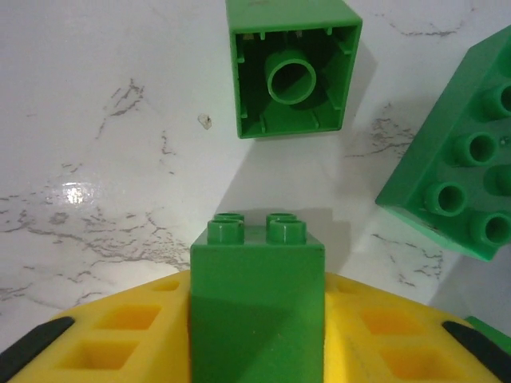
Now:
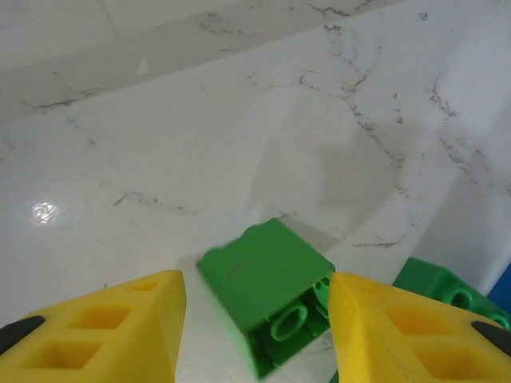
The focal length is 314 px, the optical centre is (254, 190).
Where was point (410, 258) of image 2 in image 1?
[471, 47]
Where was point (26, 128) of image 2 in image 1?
out of view
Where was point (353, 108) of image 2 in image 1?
out of view
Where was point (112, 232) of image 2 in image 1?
[135, 22]
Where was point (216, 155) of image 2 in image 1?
out of view
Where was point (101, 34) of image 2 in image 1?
out of view
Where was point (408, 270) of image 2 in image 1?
[470, 56]
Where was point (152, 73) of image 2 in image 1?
out of view
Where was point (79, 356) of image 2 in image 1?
on the gripper
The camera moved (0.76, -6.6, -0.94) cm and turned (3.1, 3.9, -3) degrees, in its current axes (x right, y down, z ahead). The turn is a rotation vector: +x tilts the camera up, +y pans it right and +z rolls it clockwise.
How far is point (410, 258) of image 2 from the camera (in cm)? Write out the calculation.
In image 1: (471, 47)
Lens distortion: small
Without the rotation = (471, 47) rotated by (-3.1, -3.9, 3) degrees = (443, 83)
Disparity in y = 83 − 258 = -175 px
Pixels from centre = 83 − 190 = -107 px
Depth = (focal length × move down − pixels from centre × move ahead) ÷ disparity = (314 × (-6.6) − (-107) × (-0.94)) ÷ (-175) = (-2072.4 − 100.58) ÷ (-175) = -2172.98 ÷ (-175) = 12.4 cm
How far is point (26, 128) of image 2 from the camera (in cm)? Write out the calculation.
In image 1: out of view, so can't triangulate
Estimated depth ≈ 10.7 cm
